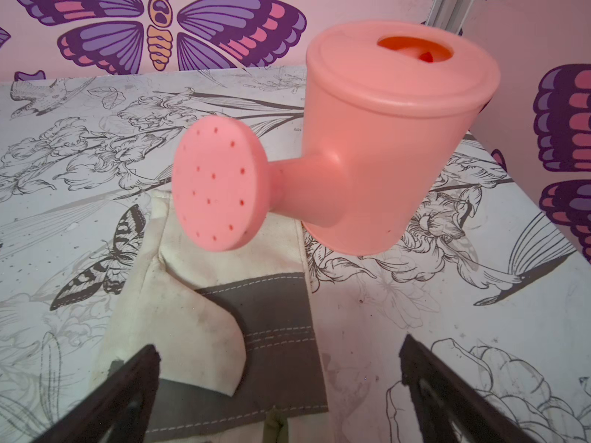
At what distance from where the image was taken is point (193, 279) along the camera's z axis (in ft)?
0.571

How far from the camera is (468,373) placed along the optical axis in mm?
158

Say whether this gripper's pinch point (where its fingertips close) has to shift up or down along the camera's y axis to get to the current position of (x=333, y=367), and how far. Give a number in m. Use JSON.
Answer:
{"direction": "down", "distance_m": 0.034}

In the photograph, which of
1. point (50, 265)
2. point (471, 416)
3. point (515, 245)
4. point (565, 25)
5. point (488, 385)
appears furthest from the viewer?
point (565, 25)

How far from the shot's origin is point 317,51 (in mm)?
131

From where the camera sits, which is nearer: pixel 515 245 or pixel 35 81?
pixel 515 245

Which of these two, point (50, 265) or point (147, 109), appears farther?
point (147, 109)

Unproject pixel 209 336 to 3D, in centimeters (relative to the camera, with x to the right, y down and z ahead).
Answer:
(-5.3, 6.6, 15.0)

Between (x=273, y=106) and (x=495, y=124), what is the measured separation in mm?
279

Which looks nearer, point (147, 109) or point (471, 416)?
point (471, 416)

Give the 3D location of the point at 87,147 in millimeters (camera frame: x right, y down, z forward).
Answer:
(-227, -75, 256)

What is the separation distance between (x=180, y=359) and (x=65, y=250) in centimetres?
13.5

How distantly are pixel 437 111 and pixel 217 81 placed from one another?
32.8 cm

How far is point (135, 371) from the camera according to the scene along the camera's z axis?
3.02 inches

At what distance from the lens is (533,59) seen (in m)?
0.273

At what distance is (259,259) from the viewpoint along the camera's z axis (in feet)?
0.608

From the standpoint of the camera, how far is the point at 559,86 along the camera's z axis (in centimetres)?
25.5

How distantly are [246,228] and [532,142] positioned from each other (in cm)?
35.5

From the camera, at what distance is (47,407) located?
13.4 centimetres

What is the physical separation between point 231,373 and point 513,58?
1.336ft

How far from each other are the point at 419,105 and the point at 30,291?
0.874ft

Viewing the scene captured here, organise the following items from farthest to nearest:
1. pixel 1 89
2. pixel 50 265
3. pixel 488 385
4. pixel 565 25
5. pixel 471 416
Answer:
pixel 1 89
pixel 565 25
pixel 50 265
pixel 488 385
pixel 471 416

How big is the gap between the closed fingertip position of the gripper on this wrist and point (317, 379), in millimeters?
61

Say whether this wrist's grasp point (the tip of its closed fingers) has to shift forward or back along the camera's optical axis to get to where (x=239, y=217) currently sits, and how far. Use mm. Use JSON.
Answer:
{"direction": "back", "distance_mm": 21}

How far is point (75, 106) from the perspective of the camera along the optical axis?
0.300 m

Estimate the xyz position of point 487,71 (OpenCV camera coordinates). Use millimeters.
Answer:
(90, -66, 122)

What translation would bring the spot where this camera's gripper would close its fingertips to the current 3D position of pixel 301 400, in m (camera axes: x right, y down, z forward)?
(0.010, 0.041, 0.041)
